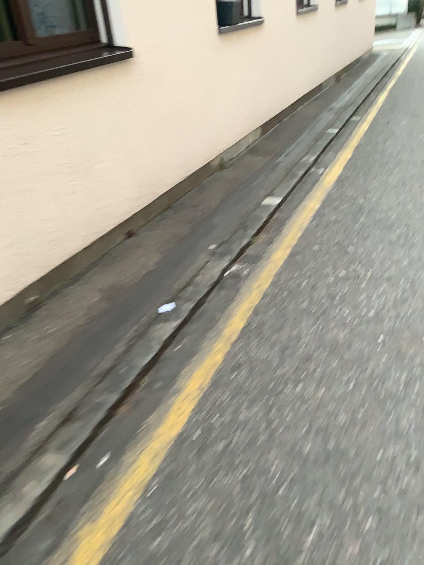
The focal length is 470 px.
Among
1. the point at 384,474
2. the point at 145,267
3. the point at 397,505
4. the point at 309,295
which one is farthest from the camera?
the point at 145,267

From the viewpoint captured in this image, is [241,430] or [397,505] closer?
[397,505]

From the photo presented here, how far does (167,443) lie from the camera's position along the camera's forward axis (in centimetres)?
159

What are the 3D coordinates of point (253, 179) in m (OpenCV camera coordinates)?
(0.37, -0.83, 4.00)

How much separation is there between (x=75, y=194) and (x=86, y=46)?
82cm

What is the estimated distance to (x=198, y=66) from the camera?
143 inches

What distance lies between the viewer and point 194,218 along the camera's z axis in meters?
3.25

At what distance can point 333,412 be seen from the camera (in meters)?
1.64

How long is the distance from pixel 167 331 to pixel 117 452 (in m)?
0.66

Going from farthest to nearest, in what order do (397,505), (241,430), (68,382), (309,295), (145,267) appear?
(145,267), (309,295), (68,382), (241,430), (397,505)

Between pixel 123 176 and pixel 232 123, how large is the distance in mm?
1925

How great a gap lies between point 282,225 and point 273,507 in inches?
83.8

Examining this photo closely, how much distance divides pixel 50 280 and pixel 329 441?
1.60m

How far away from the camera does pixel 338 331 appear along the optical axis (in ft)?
6.70

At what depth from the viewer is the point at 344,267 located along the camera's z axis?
8.35 feet

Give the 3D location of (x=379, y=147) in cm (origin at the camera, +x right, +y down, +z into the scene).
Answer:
(168, -128, 467)

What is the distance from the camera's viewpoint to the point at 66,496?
143 centimetres

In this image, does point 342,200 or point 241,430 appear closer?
point 241,430

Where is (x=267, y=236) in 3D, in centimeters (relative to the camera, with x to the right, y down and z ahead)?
(36, -26, 304)

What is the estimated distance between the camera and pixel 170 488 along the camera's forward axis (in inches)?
56.3

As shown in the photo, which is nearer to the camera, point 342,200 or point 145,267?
point 145,267

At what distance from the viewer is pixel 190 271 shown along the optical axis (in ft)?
8.59

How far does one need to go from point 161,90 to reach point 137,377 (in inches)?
82.8
